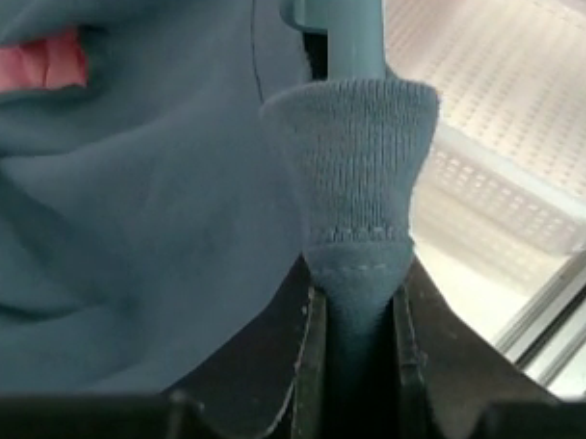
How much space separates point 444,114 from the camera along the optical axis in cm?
62.2

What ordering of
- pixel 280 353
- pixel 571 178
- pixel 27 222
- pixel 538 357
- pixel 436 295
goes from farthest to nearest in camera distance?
pixel 571 178
pixel 538 357
pixel 27 222
pixel 436 295
pixel 280 353

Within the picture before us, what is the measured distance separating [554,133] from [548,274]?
0.139 metres

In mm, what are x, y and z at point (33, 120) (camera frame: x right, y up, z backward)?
(-150, 59, -455)

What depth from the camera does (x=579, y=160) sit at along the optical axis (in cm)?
61.7

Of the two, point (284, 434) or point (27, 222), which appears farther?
point (27, 222)

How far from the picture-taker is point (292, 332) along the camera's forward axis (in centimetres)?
9.8

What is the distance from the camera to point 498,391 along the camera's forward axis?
0.077 meters

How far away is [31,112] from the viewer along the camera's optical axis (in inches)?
18.01

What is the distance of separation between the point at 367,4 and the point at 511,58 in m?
0.577

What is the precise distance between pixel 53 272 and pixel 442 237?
27.9 cm

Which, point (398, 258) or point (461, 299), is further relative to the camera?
point (461, 299)

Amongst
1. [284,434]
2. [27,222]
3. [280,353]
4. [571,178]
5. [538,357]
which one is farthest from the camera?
[571,178]

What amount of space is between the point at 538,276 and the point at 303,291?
48.3 centimetres

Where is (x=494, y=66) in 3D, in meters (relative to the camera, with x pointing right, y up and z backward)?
(0.183, 0.139, -0.660)

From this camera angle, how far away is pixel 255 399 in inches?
2.97

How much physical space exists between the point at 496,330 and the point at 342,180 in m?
0.446

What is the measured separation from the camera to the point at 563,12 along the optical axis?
708mm

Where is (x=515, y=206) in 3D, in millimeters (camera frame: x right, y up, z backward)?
(159, 9, -525)

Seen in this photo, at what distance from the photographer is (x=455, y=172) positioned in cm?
53.3

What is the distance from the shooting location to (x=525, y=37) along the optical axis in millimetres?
685

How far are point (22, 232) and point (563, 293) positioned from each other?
0.377m
